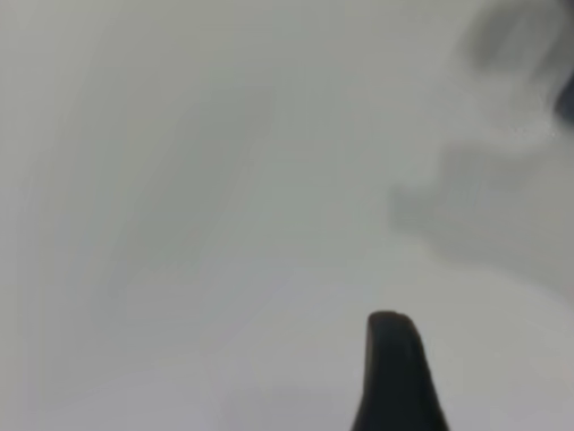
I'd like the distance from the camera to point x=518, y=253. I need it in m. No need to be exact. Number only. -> 0.33
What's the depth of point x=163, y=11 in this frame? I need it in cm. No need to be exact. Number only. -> 37
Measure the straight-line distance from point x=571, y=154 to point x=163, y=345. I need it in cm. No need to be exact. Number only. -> 25
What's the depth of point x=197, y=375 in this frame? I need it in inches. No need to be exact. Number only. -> 16
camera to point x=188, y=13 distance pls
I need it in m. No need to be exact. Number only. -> 0.36
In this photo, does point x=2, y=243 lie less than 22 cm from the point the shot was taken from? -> No.
